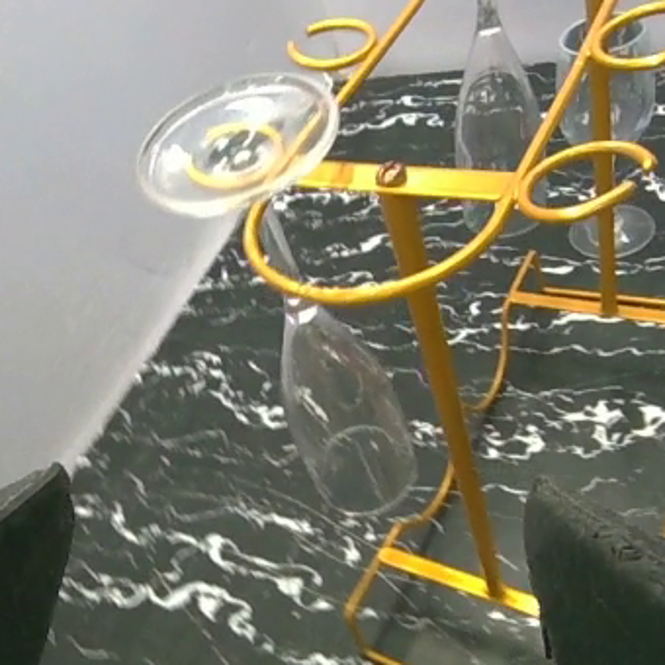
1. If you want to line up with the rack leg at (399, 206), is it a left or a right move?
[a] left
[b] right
b
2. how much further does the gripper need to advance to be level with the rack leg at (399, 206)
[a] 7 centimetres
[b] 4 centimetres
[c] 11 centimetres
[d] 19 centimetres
c
